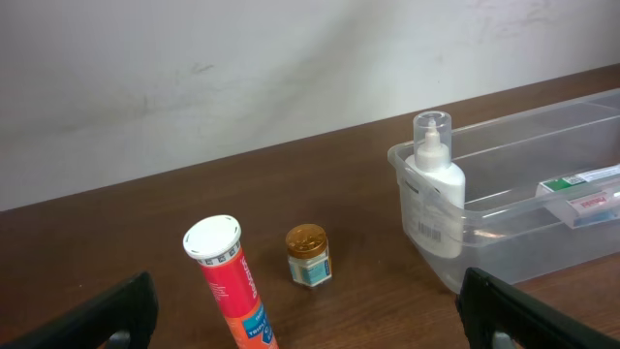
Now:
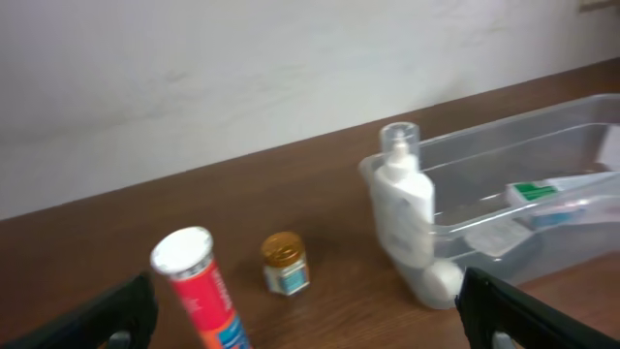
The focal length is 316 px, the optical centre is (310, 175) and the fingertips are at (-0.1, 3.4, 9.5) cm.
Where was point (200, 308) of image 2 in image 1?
[227, 295]
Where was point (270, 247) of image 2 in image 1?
[294, 238]
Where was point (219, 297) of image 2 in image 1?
[247, 284]
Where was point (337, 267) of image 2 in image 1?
[361, 259]
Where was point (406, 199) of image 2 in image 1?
[436, 187]
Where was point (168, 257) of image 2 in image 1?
[197, 243]
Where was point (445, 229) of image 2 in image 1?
[476, 214]
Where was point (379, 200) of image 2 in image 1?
[407, 188]
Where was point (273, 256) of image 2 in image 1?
[297, 247]
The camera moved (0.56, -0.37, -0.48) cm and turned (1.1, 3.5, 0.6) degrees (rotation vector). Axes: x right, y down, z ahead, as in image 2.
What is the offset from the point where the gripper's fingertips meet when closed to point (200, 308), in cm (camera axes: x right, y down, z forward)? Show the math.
Match in image 1: (227, 295)
Lens distortion: small
With the camera's turn undone = (227, 295) rotated by (-1.1, -3.5, -0.6) degrees = (207, 305)
Shift in x = 207 - 200 = 7 px, too small to triangulate
Estimated depth ≈ 18.6 cm
Right of the camera = (x - centre x) × depth / focal length = (200 - 310) × 18.6 / 316 = -6.5 cm
Down from the camera = (y - centre y) × depth / focal length = (308 - 175) × 18.6 / 316 = 7.8 cm
From the fingertips = (right, down, depth) - fingertips = (-6.5, 7.8, 18.6) - (-0.1, 3.4, 9.5) = (-6.4, 4.4, 9.1) cm
Would the fingertips close on that exact spot? no
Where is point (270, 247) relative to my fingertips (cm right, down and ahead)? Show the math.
Match in image 1: (294, 238)
Lens distortion: small
With the camera's turn undone = (294, 238) rotated by (-1.1, -3.5, -0.6) degrees = (275, 245)
Shift in x = 275 - 270 = 5 px, too small to triangulate
Estimated depth ≈ 30.0 cm
Right of the camera = (x - centre x) × depth / focal length = (270 - 310) × 30.0 / 316 = -3.8 cm
Down from the camera = (y - centre y) × depth / focal length = (247 - 175) × 30.0 / 316 = 6.8 cm
From the fingertips = (right, down, depth) - fingertips = (-3.8, 6.8, 30.0) - (-0.1, 3.4, 9.5) = (-3.7, 3.4, 20.5) cm
Would the fingertips close on that exact spot? no
